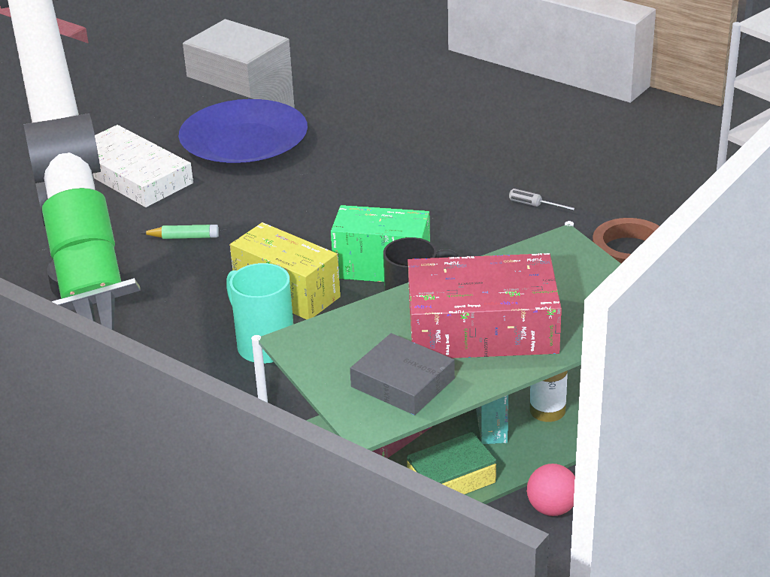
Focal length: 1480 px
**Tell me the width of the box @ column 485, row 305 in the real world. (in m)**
The physical width of the box @ column 485, row 305 comes out to 0.16 m.

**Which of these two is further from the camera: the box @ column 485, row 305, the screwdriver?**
Of the box @ column 485, row 305 and the screwdriver, the one with the larger depth is the screwdriver.

